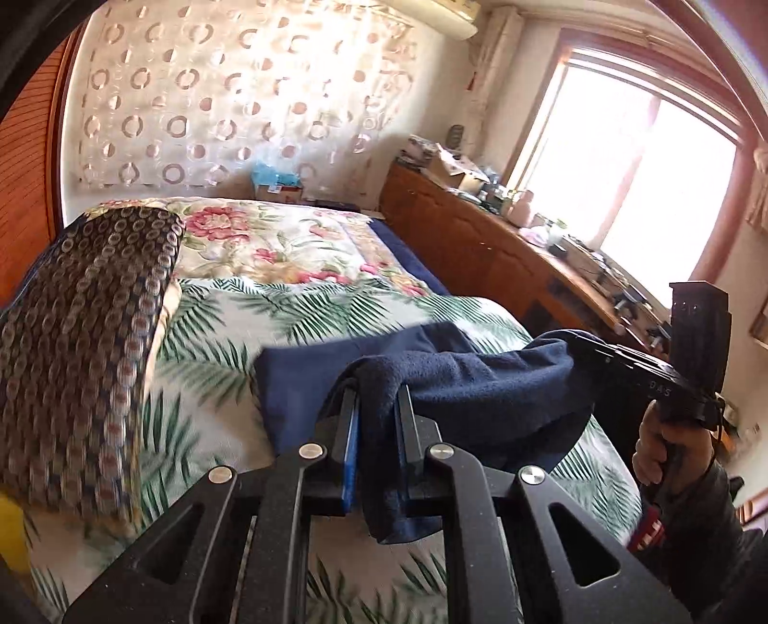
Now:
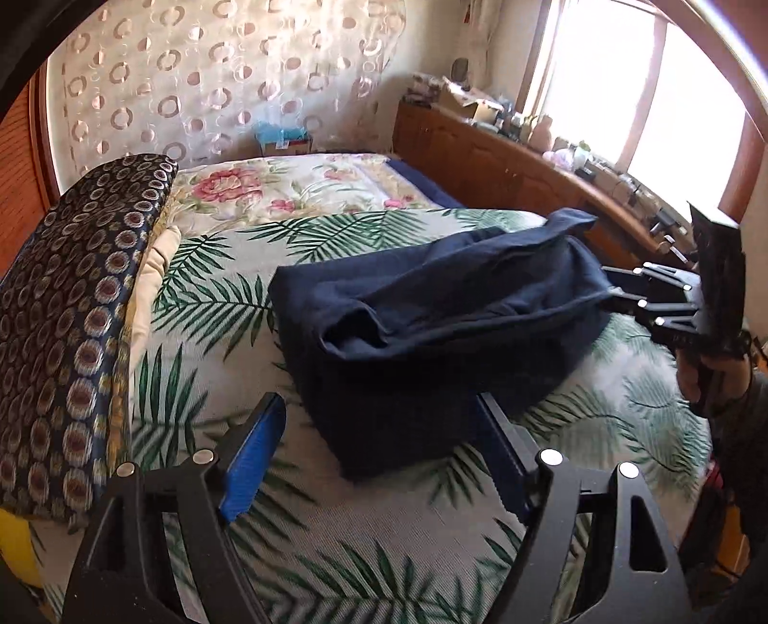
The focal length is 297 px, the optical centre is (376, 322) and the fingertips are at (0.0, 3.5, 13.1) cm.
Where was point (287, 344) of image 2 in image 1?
[266, 409]
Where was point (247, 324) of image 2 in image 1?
[233, 385]
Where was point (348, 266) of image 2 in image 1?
[317, 352]
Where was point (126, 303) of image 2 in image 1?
[147, 358]
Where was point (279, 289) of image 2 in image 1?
[262, 366]
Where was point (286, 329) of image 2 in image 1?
[265, 400]
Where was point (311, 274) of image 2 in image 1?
[287, 356]
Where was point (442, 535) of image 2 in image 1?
[368, 562]
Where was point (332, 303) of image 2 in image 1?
[302, 384]
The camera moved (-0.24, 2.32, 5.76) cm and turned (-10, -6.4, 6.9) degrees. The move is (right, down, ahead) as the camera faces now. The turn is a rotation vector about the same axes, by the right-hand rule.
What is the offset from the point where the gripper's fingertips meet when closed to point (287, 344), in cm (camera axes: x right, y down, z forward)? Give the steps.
Same point in image 1: (266, 409)
Lens distortion: too large to triangulate
Depth ≈ 16.0 cm
Right of the camera = (x - centre x) · depth / focal length = (287 - 376) · 16.0 / 297 = -4.8 cm
Down from the camera = (y - centre y) · depth / focal length = (344 - 322) · 16.0 / 297 = 1.2 cm
From the fingertips = (right, down, depth) - fingertips = (-4.8, 1.2, 16.0) - (0.0, 3.5, 13.1) = (-4.8, -2.3, 2.9) cm
Between the fingers? no
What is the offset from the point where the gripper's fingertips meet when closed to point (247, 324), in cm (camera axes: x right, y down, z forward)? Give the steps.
Same point in image 1: (233, 385)
Lens distortion: too large to triangulate
Depth ≈ 18.1 cm
Right of the camera ≈ -8.4 cm
Down from the camera ≈ 0.1 cm
From the fingertips = (right, down, depth) - fingertips = (-8.4, 0.1, 18.1) - (0.0, 3.5, 13.1) = (-8.4, -3.4, 5.0) cm
Between the fingers? no
